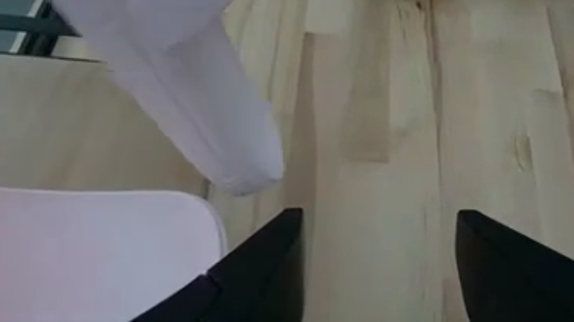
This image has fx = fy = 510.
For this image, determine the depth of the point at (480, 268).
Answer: The point at (480, 268) lies at roughly 8.9 centimetres from the camera.
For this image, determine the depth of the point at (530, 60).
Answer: The point at (530, 60) lies at roughly 52.3 centimetres from the camera.
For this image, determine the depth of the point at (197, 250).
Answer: The point at (197, 250) lies at roughly 24.4 centimetres from the camera.
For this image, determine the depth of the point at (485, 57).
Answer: The point at (485, 57) lies at roughly 52.5 centimetres from the camera.
